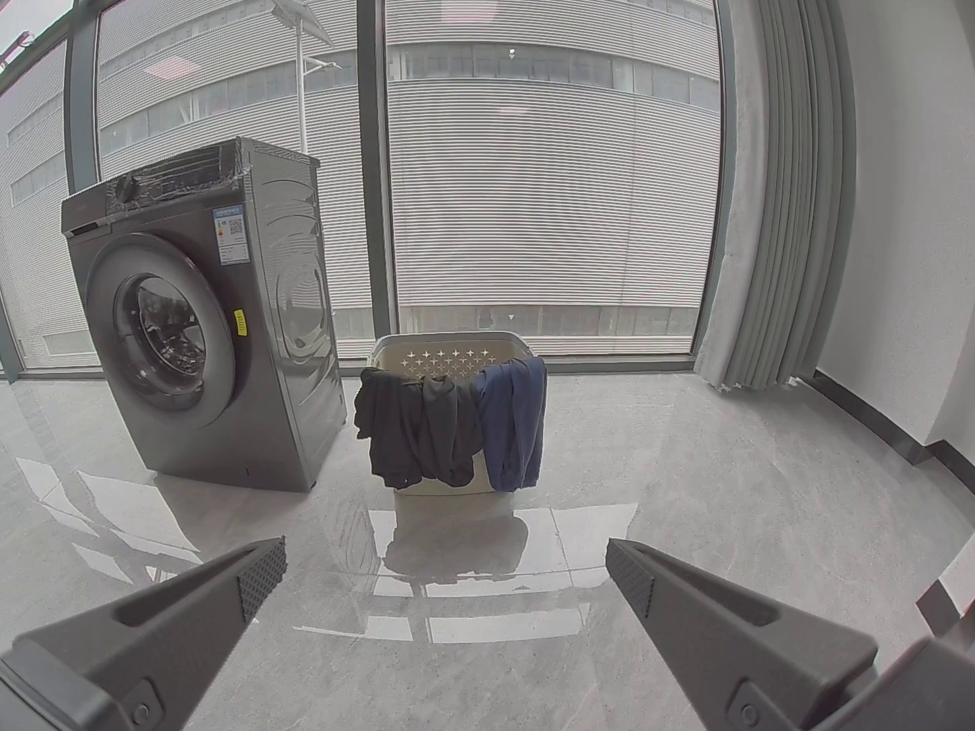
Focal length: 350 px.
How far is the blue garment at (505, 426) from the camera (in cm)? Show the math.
Actual size: about 12.6 cm
Edges: (481, 430), (543, 420)
Size in the image = sqrt((543 - 481)^2 + (430 - 420)^2) = 63 px
Depth = focal length * actual size / size in the image = 350 * 12.6 / 63 = 70.0 cm
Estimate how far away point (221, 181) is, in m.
0.526
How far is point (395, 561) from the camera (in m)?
0.682
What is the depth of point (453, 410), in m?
0.680
